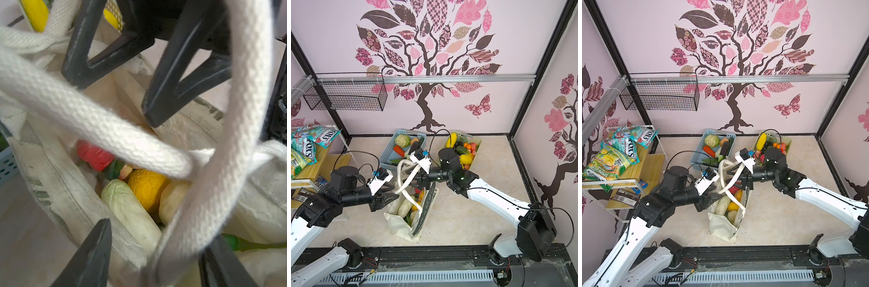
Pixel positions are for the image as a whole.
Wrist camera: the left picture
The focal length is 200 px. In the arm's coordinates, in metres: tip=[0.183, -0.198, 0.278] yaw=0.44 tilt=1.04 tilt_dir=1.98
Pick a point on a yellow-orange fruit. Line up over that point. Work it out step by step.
Yellow-orange fruit: at (147, 185)
Where the gripper would land: (143, 243)
Offset right in the image ≈ 0.006 m
Offset up in the image ≈ 0.071 m
Image right, in the arm's axes = (cos(yaw), sin(yaw)) = (cos(0.44), sin(0.44)) = (0.905, 0.426)
Image up, in the arm's axes = (-sin(yaw), cos(yaw)) = (-0.426, 0.905)
Move = offset right × image right + offset up × image up = 0.006 × (0.905, 0.426) + 0.071 × (-0.426, 0.905) = (-0.025, 0.067) m
Goal = tip + move = (0.183, -0.198) + (-0.025, 0.067) = (0.158, -0.131) m
Length of the move = √((-0.025)² + 0.067²) = 0.072 m
Lined up before the move (within 0.02 m)? 0.072 ≥ 0.02, so no
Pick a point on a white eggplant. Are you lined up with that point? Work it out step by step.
White eggplant: at (129, 212)
Where the gripper would land: (143, 243)
Offset right in the image ≈ -0.018 m
Offset up in the image ≈ 0.033 m
Image right, in the arm's axes = (cos(yaw), sin(yaw)) = (cos(0.44), sin(0.44)) = (0.905, 0.426)
Image up, in the arm's axes = (-sin(yaw), cos(yaw)) = (-0.426, 0.905)
Move = offset right × image right + offset up × image up = -0.018 × (0.905, 0.426) + 0.033 × (-0.426, 0.905) = (-0.030, 0.022) m
Goal = tip + move = (0.183, -0.198) + (-0.030, 0.022) = (0.153, -0.176) m
Length of the move = √((-0.030)² + 0.022²) = 0.037 m
Lined up (within 0.02 m)? 0.037 ≥ 0.02, so no
